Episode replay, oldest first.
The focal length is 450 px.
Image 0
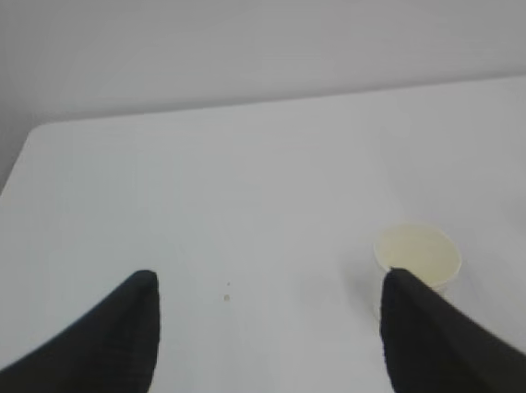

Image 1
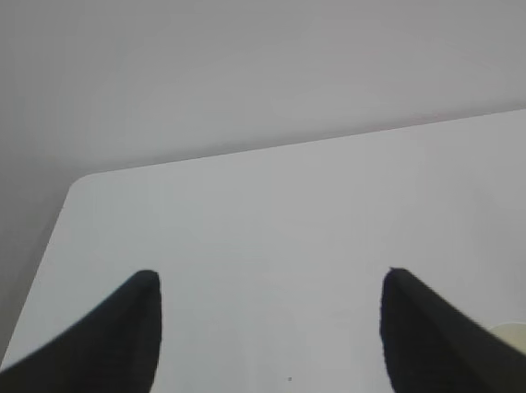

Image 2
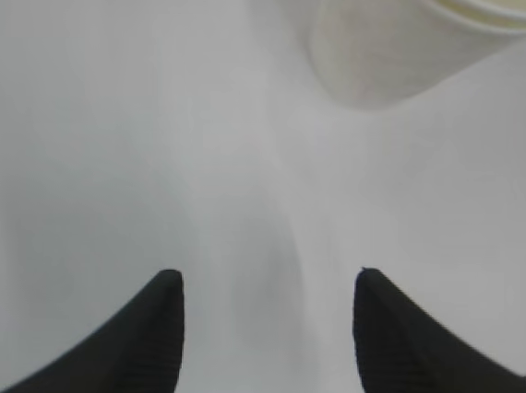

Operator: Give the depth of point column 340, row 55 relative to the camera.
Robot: 16.6 cm
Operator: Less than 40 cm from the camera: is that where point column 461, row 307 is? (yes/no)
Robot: Yes
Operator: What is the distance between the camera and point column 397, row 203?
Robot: 18.2 cm
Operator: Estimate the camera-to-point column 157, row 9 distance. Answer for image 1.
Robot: 53.7 cm
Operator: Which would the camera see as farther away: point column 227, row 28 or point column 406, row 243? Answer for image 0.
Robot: Point column 227, row 28
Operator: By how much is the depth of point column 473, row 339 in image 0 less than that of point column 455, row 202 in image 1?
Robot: 46.7 cm
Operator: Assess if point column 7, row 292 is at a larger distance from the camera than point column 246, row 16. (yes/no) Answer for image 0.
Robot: No
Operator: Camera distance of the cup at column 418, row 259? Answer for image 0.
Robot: 43.5 cm
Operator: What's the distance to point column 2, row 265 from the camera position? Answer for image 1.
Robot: 77.5 cm
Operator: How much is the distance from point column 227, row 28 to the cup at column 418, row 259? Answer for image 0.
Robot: 44.2 cm
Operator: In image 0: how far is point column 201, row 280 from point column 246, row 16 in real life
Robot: 40.1 cm
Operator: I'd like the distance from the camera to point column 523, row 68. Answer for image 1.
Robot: 65.3 cm
